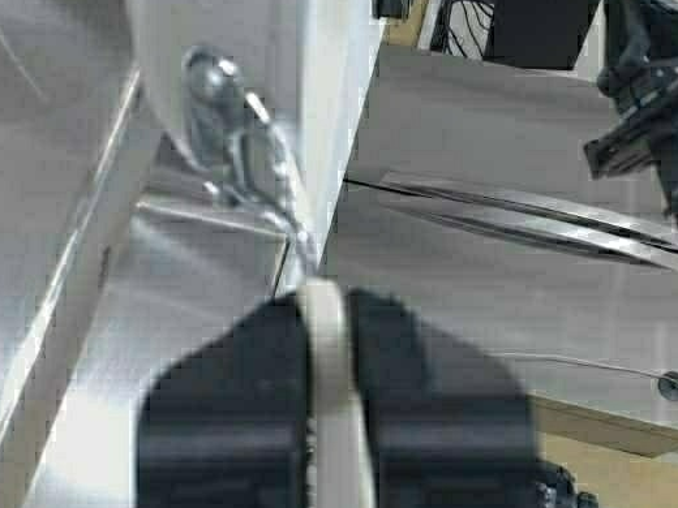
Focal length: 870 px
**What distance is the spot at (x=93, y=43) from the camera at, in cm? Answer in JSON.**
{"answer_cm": 38.6}

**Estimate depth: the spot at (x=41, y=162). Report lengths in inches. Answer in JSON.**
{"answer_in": 14.4}

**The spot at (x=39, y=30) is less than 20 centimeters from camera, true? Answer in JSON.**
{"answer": false}

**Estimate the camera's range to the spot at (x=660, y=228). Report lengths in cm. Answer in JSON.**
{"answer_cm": 208.9}

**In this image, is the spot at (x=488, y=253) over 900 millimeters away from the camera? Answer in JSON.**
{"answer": true}

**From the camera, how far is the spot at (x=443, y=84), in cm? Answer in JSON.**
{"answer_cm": 237.3}

